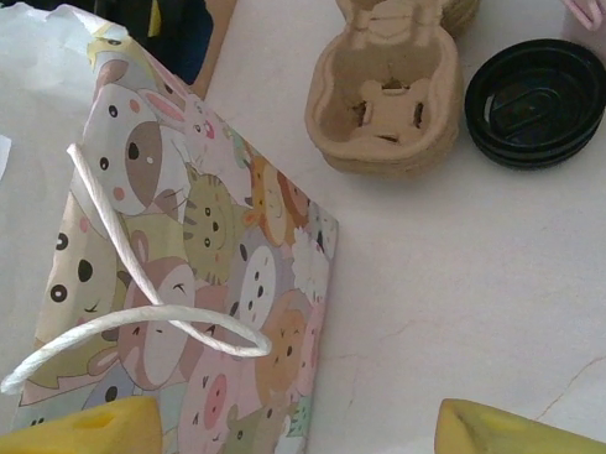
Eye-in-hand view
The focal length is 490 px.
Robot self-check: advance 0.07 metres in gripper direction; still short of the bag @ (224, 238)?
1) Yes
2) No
1

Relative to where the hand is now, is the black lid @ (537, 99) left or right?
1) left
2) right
2

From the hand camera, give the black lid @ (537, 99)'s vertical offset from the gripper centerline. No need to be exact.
Up 0.01 metres.

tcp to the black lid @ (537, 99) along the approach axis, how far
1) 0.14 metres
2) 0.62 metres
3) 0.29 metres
3

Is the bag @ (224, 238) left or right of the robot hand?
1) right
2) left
2

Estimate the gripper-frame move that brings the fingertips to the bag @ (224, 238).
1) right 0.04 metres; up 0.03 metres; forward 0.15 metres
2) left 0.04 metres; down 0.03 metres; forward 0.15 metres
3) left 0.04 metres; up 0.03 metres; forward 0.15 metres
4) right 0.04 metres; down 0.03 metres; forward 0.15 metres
2

